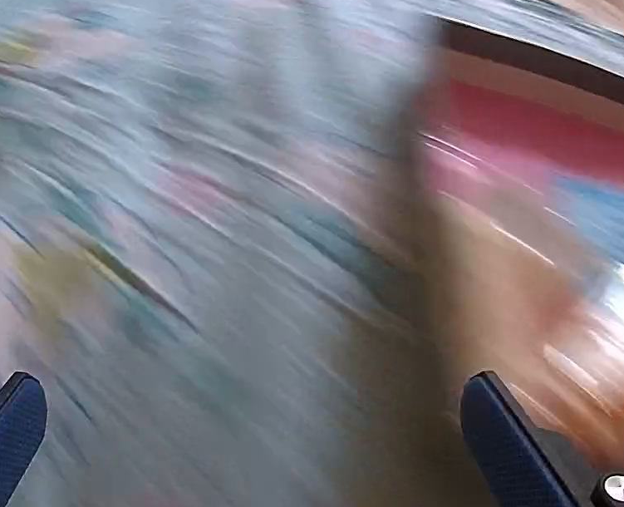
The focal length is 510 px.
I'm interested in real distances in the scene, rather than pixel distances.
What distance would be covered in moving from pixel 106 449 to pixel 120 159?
0.13 meters

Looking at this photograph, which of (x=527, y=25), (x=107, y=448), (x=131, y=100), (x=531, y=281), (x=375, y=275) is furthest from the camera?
(x=527, y=25)

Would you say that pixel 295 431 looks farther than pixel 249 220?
No

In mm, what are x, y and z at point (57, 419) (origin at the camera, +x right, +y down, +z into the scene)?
(-80, 54, 143)

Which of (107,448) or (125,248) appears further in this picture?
(125,248)

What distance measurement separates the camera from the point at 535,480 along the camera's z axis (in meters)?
0.08

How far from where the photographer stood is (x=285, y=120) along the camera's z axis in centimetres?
23.8

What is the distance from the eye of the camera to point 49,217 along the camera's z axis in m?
0.18

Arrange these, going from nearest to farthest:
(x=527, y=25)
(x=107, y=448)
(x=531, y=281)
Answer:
(x=107, y=448) → (x=531, y=281) → (x=527, y=25)

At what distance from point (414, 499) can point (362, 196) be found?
123mm

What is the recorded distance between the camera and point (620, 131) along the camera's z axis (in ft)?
0.95

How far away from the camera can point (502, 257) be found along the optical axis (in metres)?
0.17

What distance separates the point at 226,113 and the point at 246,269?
0.306 ft

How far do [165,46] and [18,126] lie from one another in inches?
3.98

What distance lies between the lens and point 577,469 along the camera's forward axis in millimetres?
77

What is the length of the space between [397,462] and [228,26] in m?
0.26

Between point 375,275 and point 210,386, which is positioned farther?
point 375,275

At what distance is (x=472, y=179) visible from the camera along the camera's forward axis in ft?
0.76

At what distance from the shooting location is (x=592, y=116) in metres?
0.29

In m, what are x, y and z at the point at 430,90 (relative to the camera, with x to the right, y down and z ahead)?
(0.055, -0.073, 0.219)

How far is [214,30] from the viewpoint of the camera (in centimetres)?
28.6

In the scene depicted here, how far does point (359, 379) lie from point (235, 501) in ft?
0.19

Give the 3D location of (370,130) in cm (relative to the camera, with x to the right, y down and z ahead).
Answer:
(2.9, -5.9, 24.1)
